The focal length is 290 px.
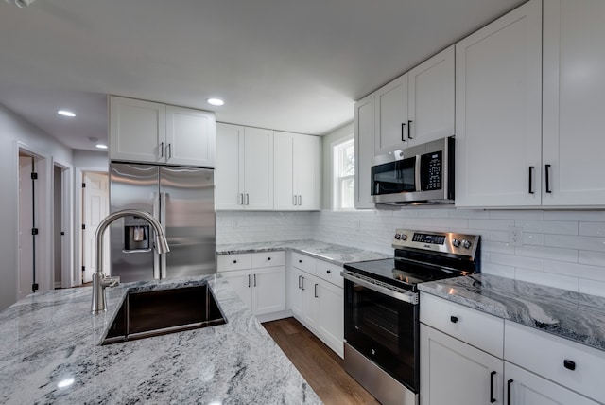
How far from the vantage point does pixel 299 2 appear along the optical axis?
1437mm

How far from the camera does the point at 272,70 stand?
2.13 meters

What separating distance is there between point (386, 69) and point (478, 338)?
70.5 inches

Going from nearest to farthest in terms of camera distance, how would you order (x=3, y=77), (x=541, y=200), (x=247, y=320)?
1. (x=247, y=320)
2. (x=541, y=200)
3. (x=3, y=77)

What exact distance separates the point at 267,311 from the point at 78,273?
3.72 metres

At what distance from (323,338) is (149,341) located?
2.17 m

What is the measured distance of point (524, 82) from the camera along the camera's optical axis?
145cm

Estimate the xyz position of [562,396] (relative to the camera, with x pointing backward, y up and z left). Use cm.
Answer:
(-110, -74, -99)

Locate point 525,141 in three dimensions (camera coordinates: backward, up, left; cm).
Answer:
(-145, 31, -112)

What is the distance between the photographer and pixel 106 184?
5.50m

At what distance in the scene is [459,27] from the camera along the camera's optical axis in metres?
1.65

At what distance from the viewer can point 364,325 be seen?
212 centimetres

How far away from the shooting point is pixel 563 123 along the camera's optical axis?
1308 millimetres

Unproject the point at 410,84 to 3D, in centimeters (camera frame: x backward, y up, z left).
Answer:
(-210, 85, -79)

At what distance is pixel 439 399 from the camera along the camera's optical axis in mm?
1567

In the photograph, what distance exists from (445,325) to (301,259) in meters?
1.81

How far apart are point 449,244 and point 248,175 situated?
2.32 meters

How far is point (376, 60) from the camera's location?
1982 mm

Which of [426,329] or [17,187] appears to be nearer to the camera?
[426,329]

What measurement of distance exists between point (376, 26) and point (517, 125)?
92 centimetres

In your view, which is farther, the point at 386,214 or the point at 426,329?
the point at 386,214

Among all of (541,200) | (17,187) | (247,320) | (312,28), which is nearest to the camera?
(247,320)
